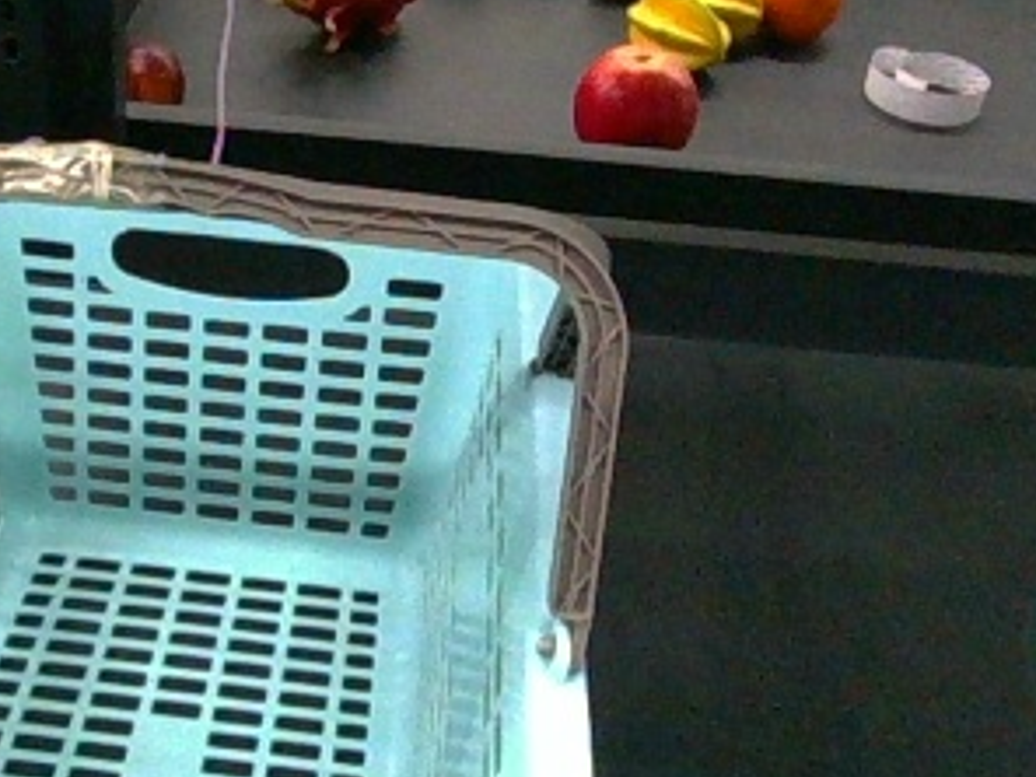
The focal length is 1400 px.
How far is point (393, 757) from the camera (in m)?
0.610
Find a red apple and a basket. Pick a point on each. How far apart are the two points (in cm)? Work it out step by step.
Red apple: pixel (635, 92), depth: about 107.6 cm
Basket: pixel (232, 456), depth: about 69.2 cm
Gap across the image: about 37.2 cm
Depth gap = 107.6 - 69.2 = 38.4 cm
Distance = sqrt(gap across the image^2 + depth gap^2) = sqrt(37.2^2 + 38.4^2) = 53.5 cm
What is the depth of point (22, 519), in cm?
71.1
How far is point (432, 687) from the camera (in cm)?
58.5
